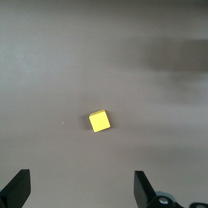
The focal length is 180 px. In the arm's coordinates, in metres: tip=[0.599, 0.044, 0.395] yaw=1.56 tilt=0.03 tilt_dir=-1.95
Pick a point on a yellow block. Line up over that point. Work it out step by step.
Yellow block: pixel (99, 121)
Going straight down, the gripper lands at: (94, 118)
Gap right in the image ~ 0.015 m
Gap up in the image ~ -0.009 m
Image right, in the arm's axes = (cos(yaw), sin(yaw)) = (cos(1.56), sin(1.56)) = (0.011, 1.000)
Image up, in the arm's axes = (-sin(yaw), cos(yaw)) = (-1.000, 0.011)
Move = gap right * image right + gap up * image up = 0.015 * (0.011, 1.000) + (-0.009) * (-1.000, 0.011) = (0.009, 0.015) m
Goal = tip + move = (0.599, 0.044) + (0.009, 0.015) = (0.608, 0.059) m
Distance to move = sqrt(0.009**2 + 0.015**2) = 0.017 m
Lined up to begin with (within 0.02 m)? 0.017 < 0.02, so yes
